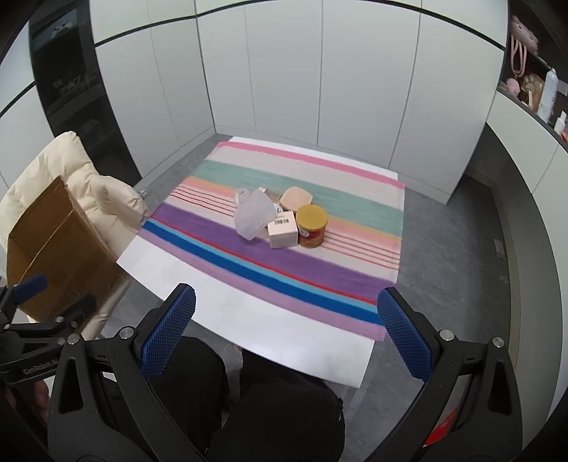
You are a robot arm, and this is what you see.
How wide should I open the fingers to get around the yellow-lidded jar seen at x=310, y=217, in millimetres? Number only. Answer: 48
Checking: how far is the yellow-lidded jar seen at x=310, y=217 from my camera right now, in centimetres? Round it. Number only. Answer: 38
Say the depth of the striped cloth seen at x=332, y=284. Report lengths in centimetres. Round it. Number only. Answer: 37
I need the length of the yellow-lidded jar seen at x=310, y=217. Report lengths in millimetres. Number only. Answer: 80
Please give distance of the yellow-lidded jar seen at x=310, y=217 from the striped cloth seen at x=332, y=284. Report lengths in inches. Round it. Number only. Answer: 5
